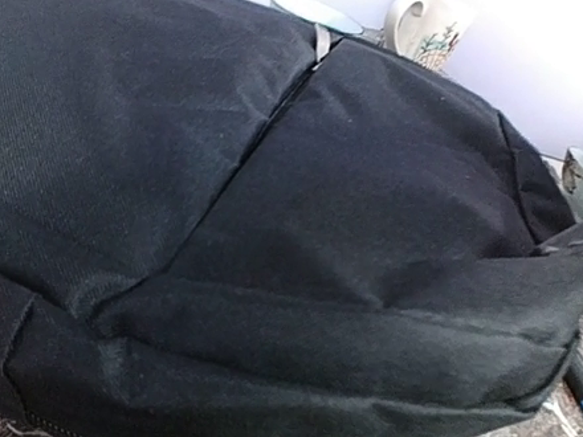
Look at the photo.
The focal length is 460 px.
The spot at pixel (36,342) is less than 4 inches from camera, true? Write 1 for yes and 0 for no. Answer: 1
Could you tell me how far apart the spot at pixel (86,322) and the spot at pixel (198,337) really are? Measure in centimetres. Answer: Best guess: 2.4 centimetres.
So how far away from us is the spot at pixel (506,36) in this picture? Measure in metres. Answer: Estimated at 0.723 metres.
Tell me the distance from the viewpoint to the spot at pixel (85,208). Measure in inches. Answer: Looks like 4.1 inches.
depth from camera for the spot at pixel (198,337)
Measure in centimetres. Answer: Maybe 8.5 centimetres.
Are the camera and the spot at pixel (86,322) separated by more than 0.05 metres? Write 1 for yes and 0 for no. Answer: 1
